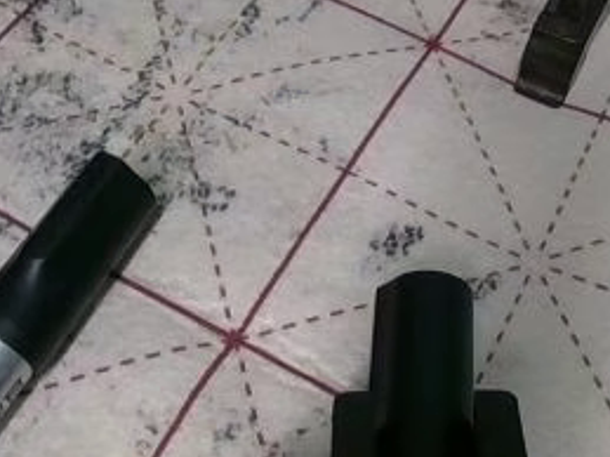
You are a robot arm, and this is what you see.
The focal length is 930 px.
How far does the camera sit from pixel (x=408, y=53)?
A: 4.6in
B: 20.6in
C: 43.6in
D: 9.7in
D

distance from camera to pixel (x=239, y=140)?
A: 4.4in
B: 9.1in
B

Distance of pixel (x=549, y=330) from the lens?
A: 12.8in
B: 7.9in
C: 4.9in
B

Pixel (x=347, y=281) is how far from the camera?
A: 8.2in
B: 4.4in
A

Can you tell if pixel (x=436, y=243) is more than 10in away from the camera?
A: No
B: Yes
A

